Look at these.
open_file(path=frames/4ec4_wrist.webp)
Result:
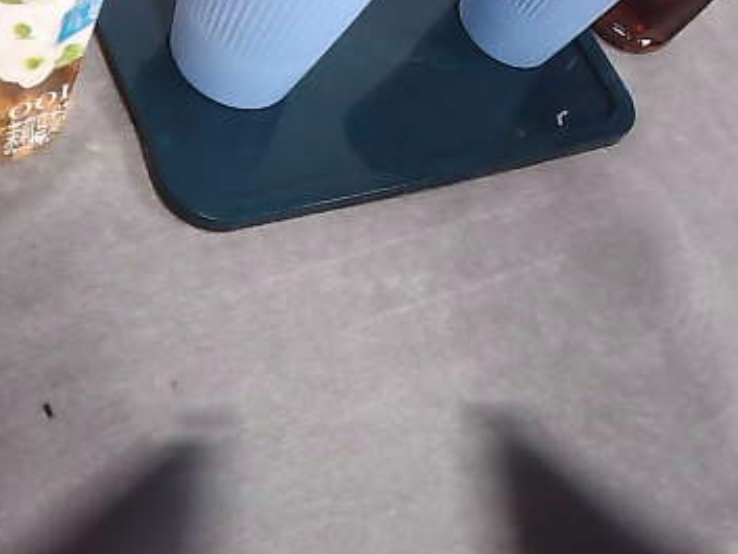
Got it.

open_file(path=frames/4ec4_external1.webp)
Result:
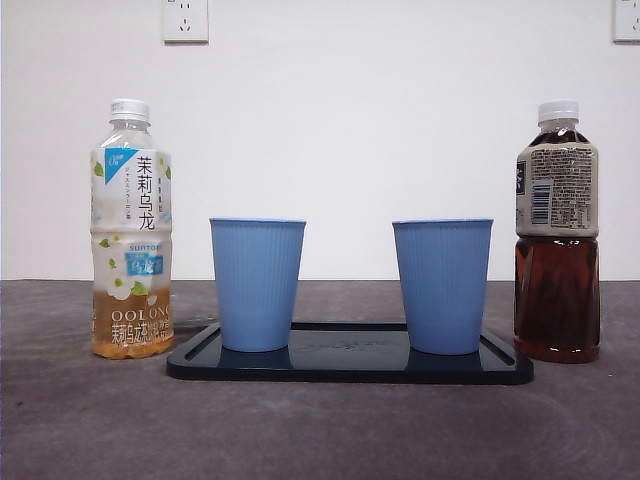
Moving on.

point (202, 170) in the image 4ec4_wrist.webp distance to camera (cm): 37.0
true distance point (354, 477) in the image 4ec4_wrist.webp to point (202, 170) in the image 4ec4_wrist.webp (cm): 13.1
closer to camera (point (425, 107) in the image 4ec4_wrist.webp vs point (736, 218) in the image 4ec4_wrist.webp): point (425, 107) in the image 4ec4_wrist.webp
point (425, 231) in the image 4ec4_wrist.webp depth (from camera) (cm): 41.4
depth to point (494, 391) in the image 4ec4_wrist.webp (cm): 39.2
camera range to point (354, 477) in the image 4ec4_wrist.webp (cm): 34.9
